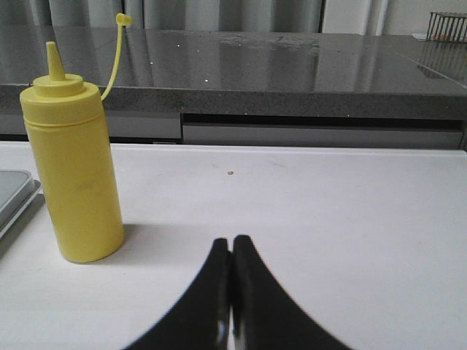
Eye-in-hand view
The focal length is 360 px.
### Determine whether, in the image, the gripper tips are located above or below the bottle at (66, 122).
below

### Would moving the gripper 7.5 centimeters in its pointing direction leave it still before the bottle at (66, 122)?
yes

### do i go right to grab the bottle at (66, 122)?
no

